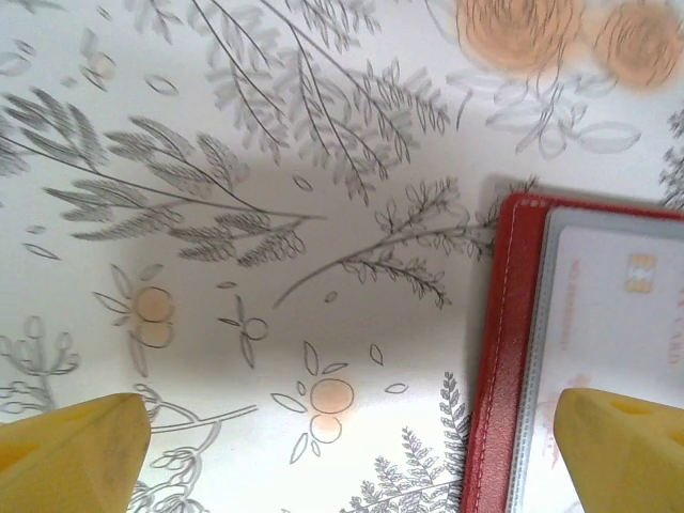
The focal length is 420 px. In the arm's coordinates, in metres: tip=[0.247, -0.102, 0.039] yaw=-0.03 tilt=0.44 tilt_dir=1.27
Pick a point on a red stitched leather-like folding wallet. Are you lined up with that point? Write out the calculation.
Red stitched leather-like folding wallet: pixel (526, 211)
Where the gripper would land: (339, 370)
Error right in the image ≈ 0.055 m
Error up in the image ≈ 0.047 m
Image right, in the arm's axes = (cos(yaw), sin(yaw)) = (cos(-0.03), sin(-0.03)) = (1.000, -0.030)
Image up, in the arm's axes = (-sin(yaw), cos(yaw)) = (0.030, 1.000)
Move = error right × image right + error up × image up = 0.055 × (1.000, -0.030) + 0.047 × (0.030, 1.000) = (0.056, 0.045) m
Target = tip + move = (0.247, -0.102) + (0.056, 0.045) = (0.303, -0.057) m
Distance to move = √(0.056² + 0.045²) = 0.072 m
Lined up (within 0.02 m)? 0.072 ≥ 0.02, so no
